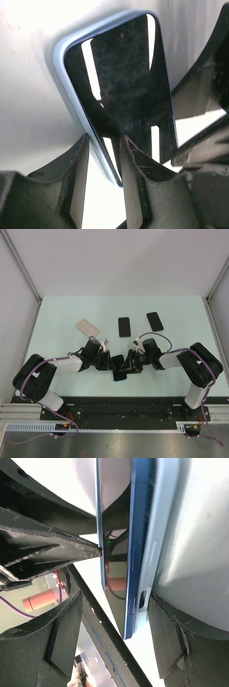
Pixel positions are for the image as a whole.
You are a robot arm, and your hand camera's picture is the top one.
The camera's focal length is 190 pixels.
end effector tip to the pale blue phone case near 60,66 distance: 0.065 m
